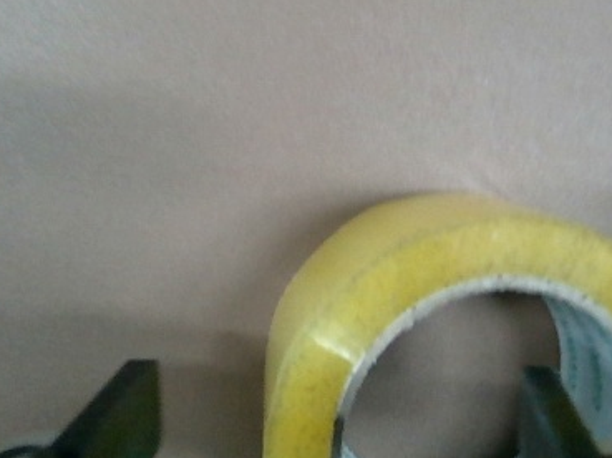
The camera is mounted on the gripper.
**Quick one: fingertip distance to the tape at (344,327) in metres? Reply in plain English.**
The tape at (344,327) is located 0.041 m from the end effector's fingertips.

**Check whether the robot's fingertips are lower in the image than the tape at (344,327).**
Yes.

